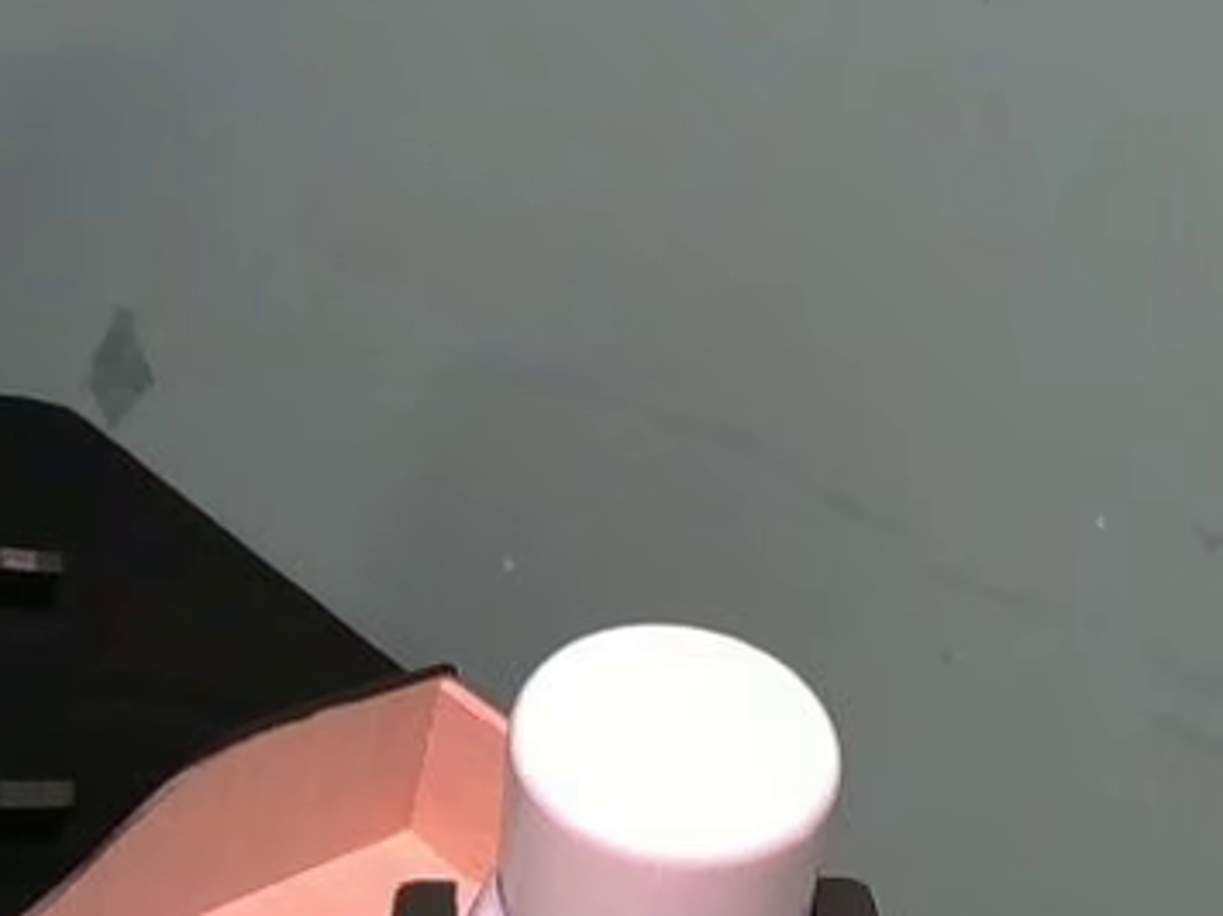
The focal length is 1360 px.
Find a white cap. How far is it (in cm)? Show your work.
Position in the image: (673, 755)
Endpoints: (507, 802), (822, 831)
Size in the image = sqrt((822 - 507)^2 + (831 - 802)^2) = 316 px
Actual size: about 3.1 cm
Depth = focal length * actual size / size in the image = 1360 * 3.1 / 316 = 13.3 cm
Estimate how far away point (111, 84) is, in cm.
77.6
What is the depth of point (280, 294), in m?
0.695
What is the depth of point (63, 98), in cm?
81.4
